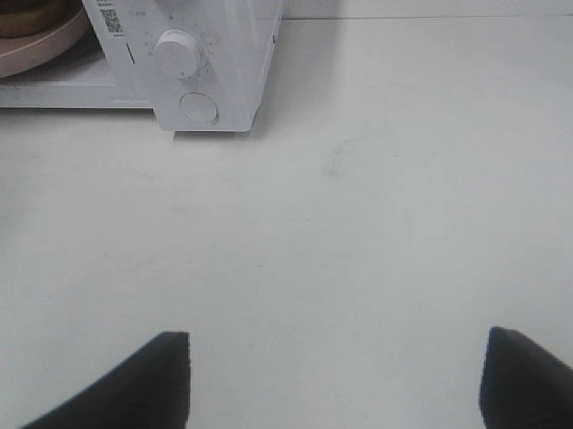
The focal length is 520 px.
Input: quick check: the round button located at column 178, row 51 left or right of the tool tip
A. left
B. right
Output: A.
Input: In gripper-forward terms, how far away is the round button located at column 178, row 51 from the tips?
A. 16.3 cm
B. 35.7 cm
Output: B.
